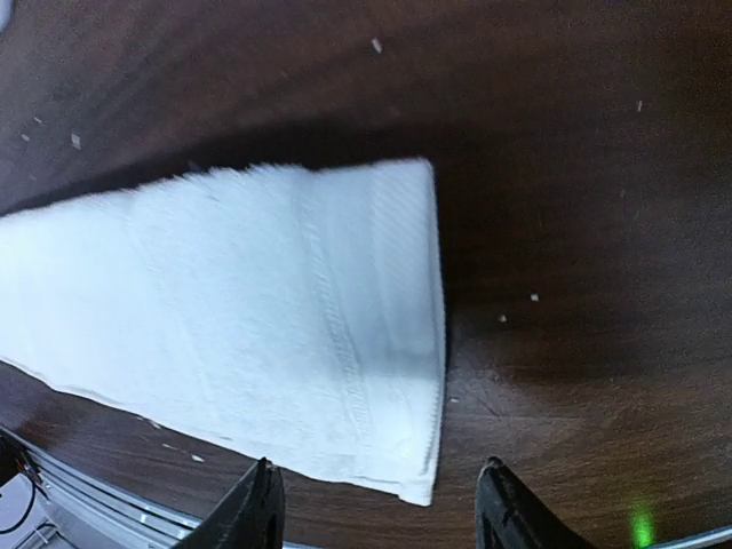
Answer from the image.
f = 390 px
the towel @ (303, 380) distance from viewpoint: 13.2 centimetres
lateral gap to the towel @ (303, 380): left 2.6 centimetres
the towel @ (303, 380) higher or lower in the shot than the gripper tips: higher
